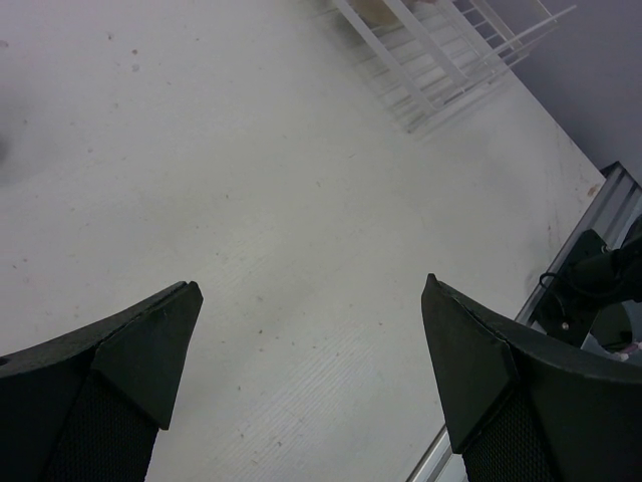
(1) What's the camera's distance to the tabletop near (301, 151)? Tell me briefly.
Solution: It's roughly 434 mm from the lens.
(2) Report the depth value at point (230, 423). Tell me briefly.
Solution: Approximately 313 mm.
(3) Tell me how far into the scene point (111, 433) sits, measured from the camera. Tell me briefly.
Solution: Somewhere near 91 mm.
(4) What's the range from the camera to point (100, 23)? Tell me briefly.
Solution: Its depth is about 395 mm.
